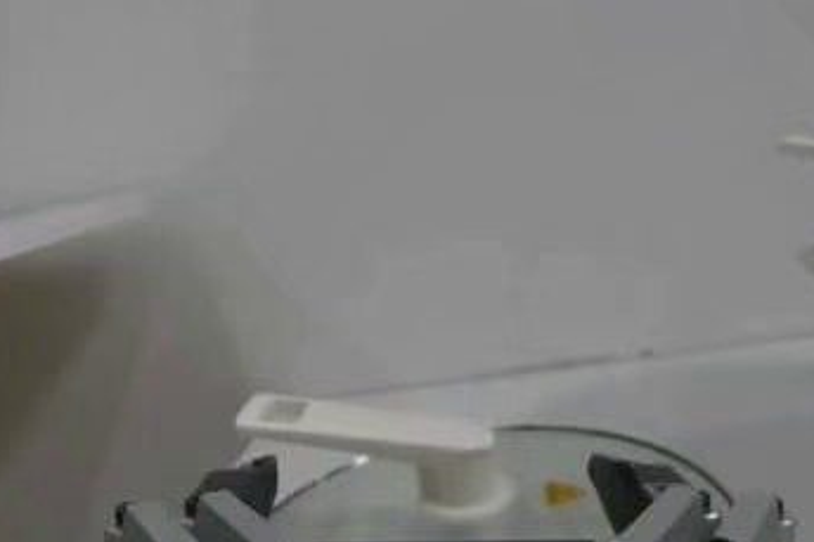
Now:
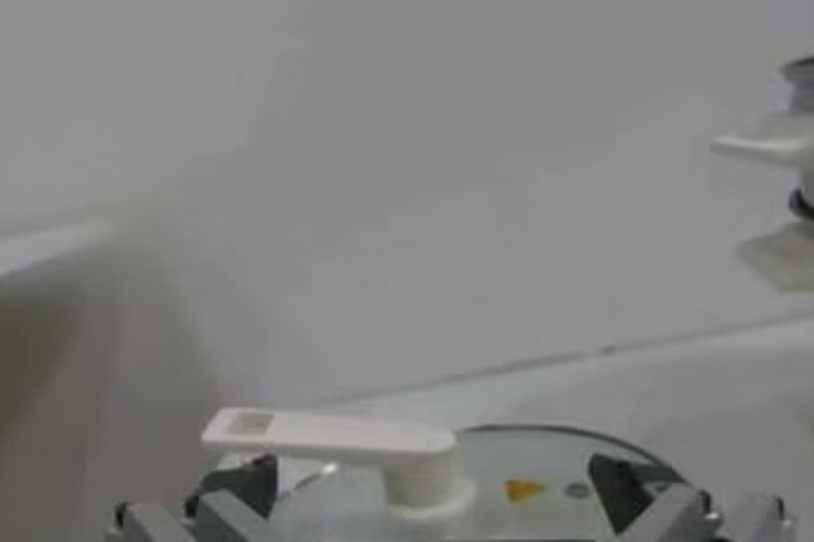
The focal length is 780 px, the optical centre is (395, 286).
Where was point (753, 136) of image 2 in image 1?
out of view
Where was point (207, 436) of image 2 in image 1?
[239, 422]
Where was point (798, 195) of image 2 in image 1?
out of view
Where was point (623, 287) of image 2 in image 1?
[662, 289]
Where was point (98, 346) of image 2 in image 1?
[125, 325]
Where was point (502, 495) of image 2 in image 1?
[541, 497]
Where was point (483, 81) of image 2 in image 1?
[530, 72]
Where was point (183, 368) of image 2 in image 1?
[210, 350]
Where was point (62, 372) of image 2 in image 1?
[88, 349]
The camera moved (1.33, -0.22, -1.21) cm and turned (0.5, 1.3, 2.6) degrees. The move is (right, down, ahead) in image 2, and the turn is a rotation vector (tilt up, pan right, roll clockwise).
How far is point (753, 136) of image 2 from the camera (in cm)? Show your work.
Match in image 1: out of view, so can't triangulate
Estimated depth ~ 35.4 cm
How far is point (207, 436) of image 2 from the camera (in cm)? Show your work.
Match in image 1: (239, 422)
Lens distortion: small
Without the rotation = (239, 422) rotated by (-0.5, -1.3, -2.6) degrees = (227, 437)
Shift in x = 227 - 207 = 20 px
Pixels from centre = 227 - 395 = -168 px
Depth = (focal length * move right - pixels from centre * move ahead) / shift = (780 * 1.33 - (-168) * (-1.21)) / 20 = (1037.4 - 203.28) / 20 = 834.12 / 20 = 41.7 cm
